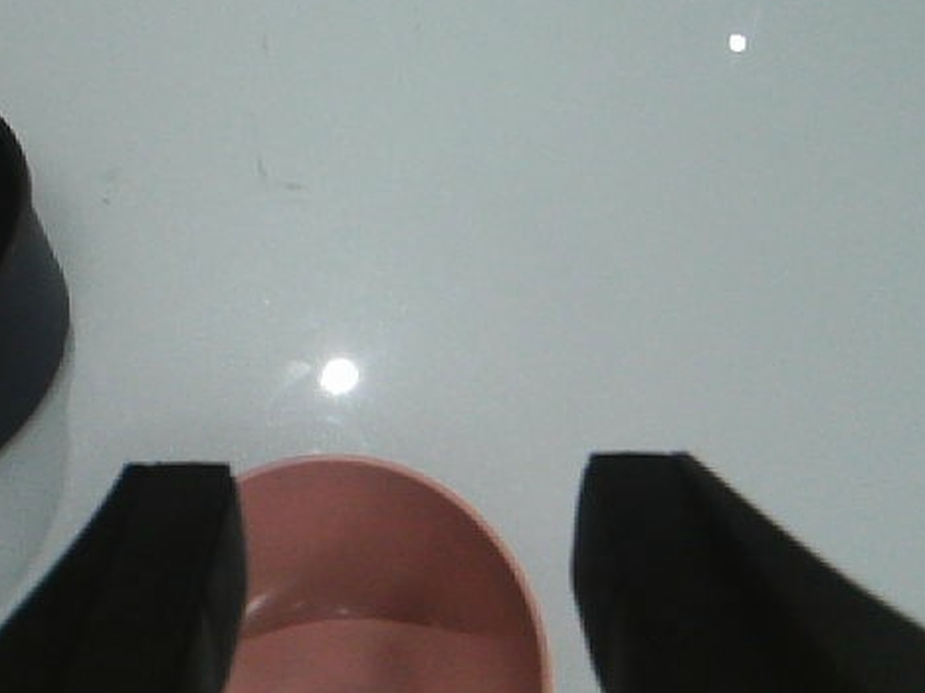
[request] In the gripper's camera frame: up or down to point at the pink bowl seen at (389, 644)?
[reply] Down.
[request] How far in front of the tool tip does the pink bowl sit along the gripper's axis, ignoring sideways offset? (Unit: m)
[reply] Roughly 0.173 m.
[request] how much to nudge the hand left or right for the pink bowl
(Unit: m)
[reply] 0.004 m left.
